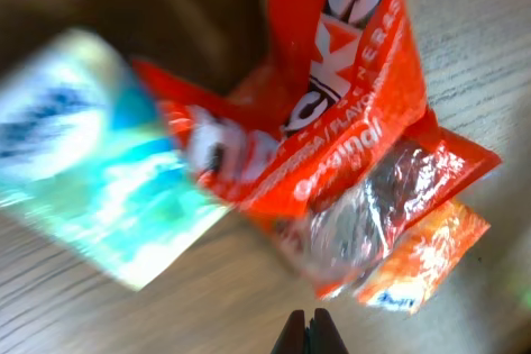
i need the depth for the red snack bag at (330, 101)
In inches, please. 4.1 inches.
The red snack bag at (330, 101) — how much sideways and how much up or down to line up in inches? Right by 0.2 inches, then up by 2.0 inches.
